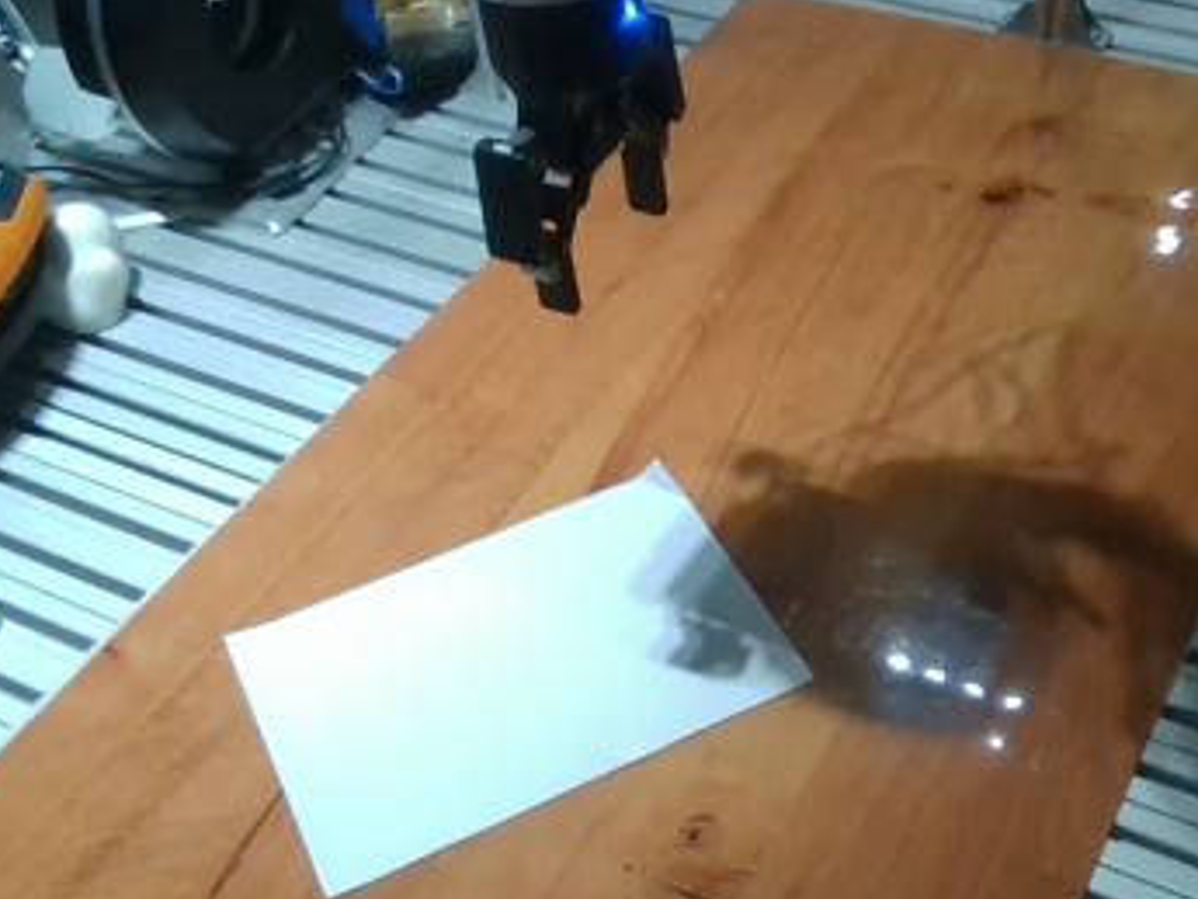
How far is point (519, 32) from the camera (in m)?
0.711
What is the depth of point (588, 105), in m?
0.761
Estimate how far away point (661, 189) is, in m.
0.849
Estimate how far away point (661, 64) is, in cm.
81.0
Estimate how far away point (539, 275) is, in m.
0.789
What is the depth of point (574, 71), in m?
0.721
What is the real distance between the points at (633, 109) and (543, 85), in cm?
6.6
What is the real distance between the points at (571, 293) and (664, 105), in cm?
11.7
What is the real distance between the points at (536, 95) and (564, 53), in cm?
2.7
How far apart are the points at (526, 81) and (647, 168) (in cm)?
12.3
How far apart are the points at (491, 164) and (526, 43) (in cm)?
5.6
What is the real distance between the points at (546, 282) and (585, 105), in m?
0.087
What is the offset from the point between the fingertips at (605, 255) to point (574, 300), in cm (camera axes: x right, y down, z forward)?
-1.1, 3.0, -3.6
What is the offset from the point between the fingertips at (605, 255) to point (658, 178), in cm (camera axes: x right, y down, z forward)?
2.7, -4.1, 0.5
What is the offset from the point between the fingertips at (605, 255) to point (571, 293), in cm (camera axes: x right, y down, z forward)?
-1.2, 2.8, -4.1
